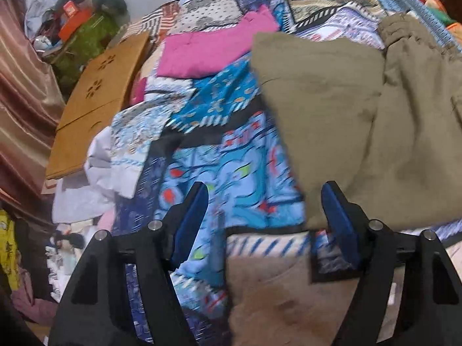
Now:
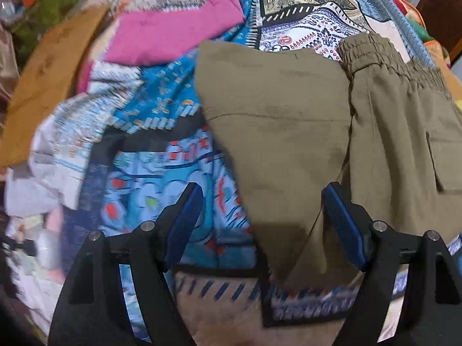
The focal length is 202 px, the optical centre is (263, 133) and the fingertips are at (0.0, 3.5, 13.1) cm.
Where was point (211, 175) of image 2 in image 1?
[264, 147]
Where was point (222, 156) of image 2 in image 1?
[274, 129]
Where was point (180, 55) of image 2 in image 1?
[226, 65]
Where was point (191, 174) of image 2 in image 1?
[247, 152]
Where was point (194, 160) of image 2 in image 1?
[248, 141]
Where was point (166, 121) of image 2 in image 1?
[221, 118]
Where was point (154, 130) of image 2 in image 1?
[209, 127]
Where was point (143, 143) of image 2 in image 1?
[199, 141]
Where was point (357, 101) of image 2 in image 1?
[388, 71]
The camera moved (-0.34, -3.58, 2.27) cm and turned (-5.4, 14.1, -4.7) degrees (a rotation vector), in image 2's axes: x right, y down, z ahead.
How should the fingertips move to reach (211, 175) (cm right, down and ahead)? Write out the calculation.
Same point in image 1: (264, 147)
Lens distortion: small
Without the rotation = (264, 147) rotated by (5.4, -14.1, 4.7) degrees = (213, 126)
Disparity in y = 126 − 175 = -49 px
Pixels from centre = 126 − 133 = -7 px
Depth = (focal length × move down − pixels from centre × move ahead) ÷ disparity = (202 × (-3.58) − (-7) × 2.27) ÷ (-49) = (-723.16 − (-15.89)) ÷ (-49) = -707.27 ÷ (-49) = 14.4 cm
Right of the camera ≈ -3.9 cm
Down from the camera ≈ 3.1 cm
From the fingertips = (right, down, depth) − fingertips = (-3.9, 3.1, 14.4) − (0.0, 3.5, 13.1) = (-3.9, -0.4, 1.3) cm
If I closed now, would that point be between the fingertips? maybe
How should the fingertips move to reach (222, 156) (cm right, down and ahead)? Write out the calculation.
Same point in image 1: (274, 129)
Lens distortion: small
Without the rotation = (274, 129) rotated by (5.4, -14.1, 4.7) degrees = (225, 108)
Disparity in y = 108 − 156 = -48 px
Pixels from centre = 108 − 133 = -25 px
Depth = (focal length × move down − pixels from centre × move ahead) ÷ disparity = (202 × (-3.58) − (-25) × 2.27) ÷ (-48) = (-723.16 − (-56.75)) ÷ (-48) = -666.41 ÷ (-48) = 13.9 cm
Right of the camera = (x − centre x) × depth ÷ focal length = (222 − 263) × 13.9 ÷ 202 = -2.8 cm
Down from the camera = (y − centre y) × depth ÷ focal length = (156 − 133) × 13.9 ÷ 202 = 1.6 cm
From the fingertips = (right, down, depth) − fingertips = (-2.8, 1.6, 13.9) − (0.0, 3.5, 13.1) = (-2.8, -1.9, 0.8) cm
If I closed now, would that point be between the fingertips? maybe
